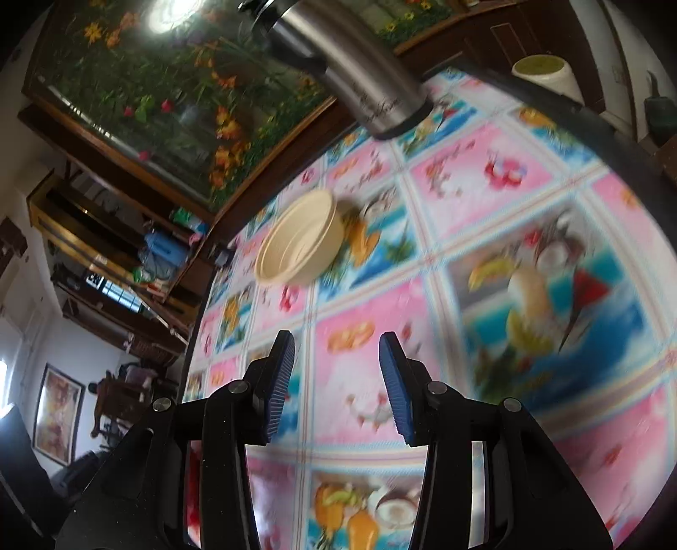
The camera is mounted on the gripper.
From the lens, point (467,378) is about 5.5 inches away.
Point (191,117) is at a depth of 39.5 inches.
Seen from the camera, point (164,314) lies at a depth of 79.8 inches.
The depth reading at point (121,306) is 114.9 inches.
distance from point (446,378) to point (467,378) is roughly 0.6 inches
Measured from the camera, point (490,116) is 8.7 inches away.
